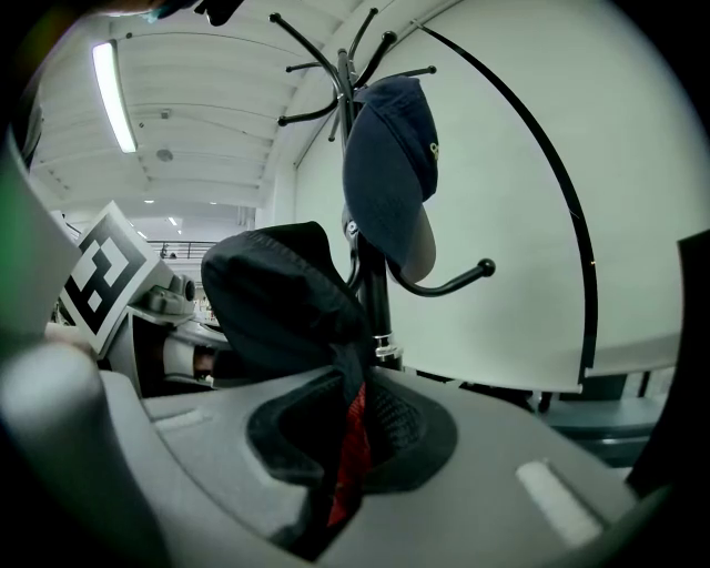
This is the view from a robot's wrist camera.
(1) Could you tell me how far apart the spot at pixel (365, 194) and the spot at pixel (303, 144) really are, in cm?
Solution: My estimate is 198.2 cm.
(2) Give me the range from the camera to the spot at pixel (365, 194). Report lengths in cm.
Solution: 11.0 cm or so.
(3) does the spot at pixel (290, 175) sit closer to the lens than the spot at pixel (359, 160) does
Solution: no
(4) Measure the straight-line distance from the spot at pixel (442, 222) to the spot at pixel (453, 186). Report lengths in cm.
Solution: 11.8 cm
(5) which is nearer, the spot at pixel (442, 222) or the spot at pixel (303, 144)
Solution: It looks like the spot at pixel (442, 222) is nearer.
